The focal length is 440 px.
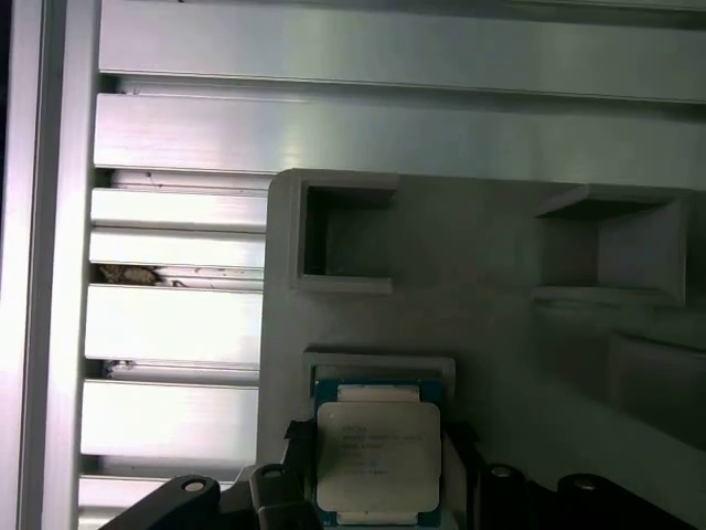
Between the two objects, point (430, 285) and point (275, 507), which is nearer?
point (275, 507)

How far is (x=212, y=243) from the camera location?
181 mm

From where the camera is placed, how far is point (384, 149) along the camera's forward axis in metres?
0.180

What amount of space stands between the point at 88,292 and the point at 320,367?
104mm

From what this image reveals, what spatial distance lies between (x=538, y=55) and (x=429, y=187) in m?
0.074

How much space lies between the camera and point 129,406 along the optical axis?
18.0 centimetres

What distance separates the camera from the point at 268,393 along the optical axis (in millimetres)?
173

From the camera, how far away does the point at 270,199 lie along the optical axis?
175mm

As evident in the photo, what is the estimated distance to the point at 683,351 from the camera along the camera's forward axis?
0.143 m

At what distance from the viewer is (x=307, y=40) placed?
0.180 meters

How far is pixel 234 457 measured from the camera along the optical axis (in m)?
0.180

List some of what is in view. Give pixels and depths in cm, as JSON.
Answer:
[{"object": "grey plate", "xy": [496, 319], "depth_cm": 17.5}, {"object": "cpu", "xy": [380, 452], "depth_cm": 14.4}]

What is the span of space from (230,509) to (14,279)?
0.147 metres

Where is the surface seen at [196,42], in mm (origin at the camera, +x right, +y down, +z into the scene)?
(-65, -95, 180)

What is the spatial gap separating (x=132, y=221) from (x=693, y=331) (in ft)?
0.773

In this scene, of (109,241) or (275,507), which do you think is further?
(109,241)

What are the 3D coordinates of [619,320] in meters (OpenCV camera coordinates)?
(0.108, 0.020, 0.176)

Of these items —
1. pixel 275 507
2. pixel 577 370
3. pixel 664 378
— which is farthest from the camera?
pixel 577 370
